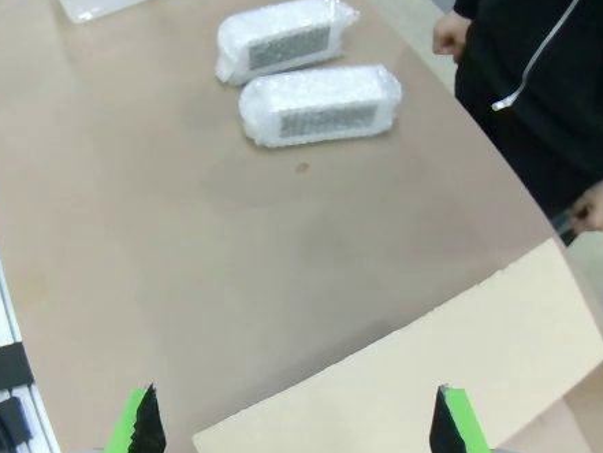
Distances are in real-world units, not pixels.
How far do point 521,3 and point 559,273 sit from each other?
0.406m

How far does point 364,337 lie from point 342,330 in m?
0.023

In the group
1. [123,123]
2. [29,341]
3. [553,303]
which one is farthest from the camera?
[123,123]

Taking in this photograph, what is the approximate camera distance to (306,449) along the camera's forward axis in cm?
31.5

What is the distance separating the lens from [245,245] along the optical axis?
1.679 ft

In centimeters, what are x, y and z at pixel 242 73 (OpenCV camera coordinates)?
(-7.0, -18.9, 58.6)

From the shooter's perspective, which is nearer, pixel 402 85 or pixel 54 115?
pixel 54 115

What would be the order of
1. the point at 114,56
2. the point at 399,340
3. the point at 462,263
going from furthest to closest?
the point at 114,56 → the point at 462,263 → the point at 399,340

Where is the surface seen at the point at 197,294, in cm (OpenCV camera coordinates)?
(-10.4, 6.8, 48.4)

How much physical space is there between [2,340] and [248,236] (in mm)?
387

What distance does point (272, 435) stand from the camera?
0.314 metres

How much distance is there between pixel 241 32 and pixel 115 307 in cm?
34.1

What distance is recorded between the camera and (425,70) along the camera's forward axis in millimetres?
650

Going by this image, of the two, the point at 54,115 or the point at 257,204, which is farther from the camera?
the point at 54,115

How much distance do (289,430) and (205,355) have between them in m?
0.164

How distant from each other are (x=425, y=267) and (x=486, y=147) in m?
0.196

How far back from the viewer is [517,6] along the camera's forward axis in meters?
0.593

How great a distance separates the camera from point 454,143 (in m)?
0.596

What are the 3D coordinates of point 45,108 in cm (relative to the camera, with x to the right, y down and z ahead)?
(-33.3, -16.0, 57.9)

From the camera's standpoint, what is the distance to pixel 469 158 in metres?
0.587

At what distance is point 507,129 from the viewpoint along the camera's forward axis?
0.711m

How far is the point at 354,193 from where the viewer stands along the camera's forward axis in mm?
550

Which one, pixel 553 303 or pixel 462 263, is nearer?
pixel 553 303
